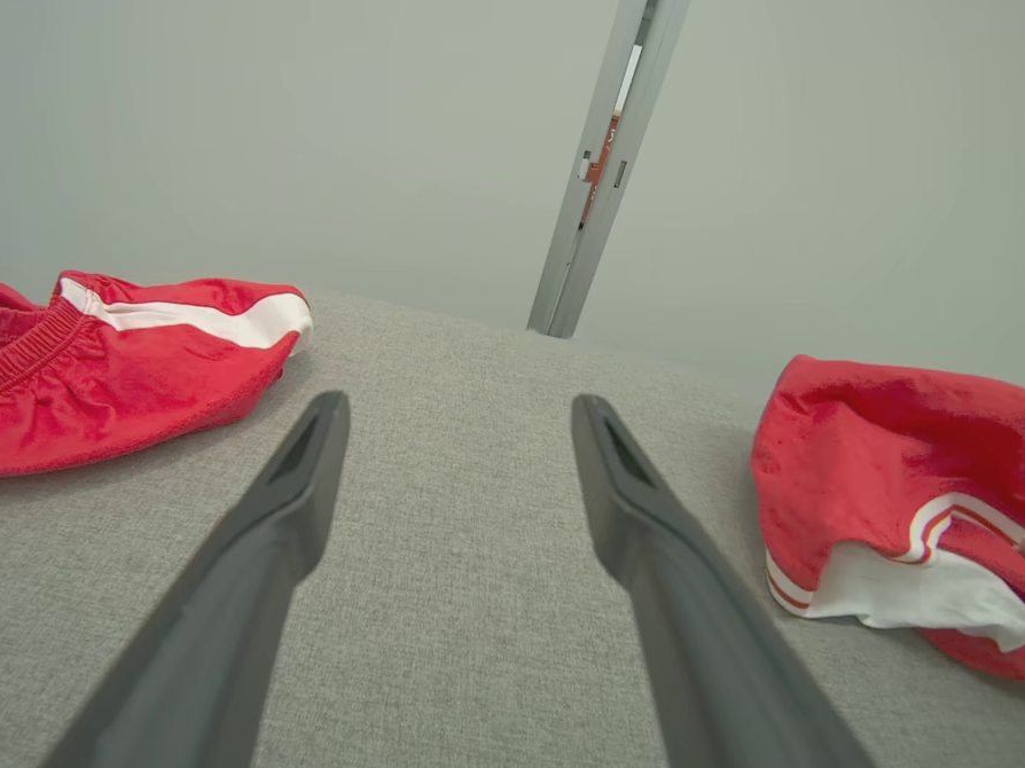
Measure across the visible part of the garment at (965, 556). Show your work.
Real span ≈ 13.6 cm
Endpoints: (952, 656), (989, 380)
Span in the image = √((989 - 952)² + (656 - 380)²) = 278 px
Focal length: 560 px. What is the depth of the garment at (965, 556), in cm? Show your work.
Distance = focal length · real span / span in the image = 560 · 13.6 / 278 = 27.4 cm
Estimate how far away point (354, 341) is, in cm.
41.1
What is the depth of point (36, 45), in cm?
67.5
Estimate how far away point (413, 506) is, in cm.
27.3
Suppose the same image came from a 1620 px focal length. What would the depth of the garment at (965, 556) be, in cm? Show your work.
Distance = focal length · real span / span in the image = 1620 · 13.6 / 278 = 79.3 cm
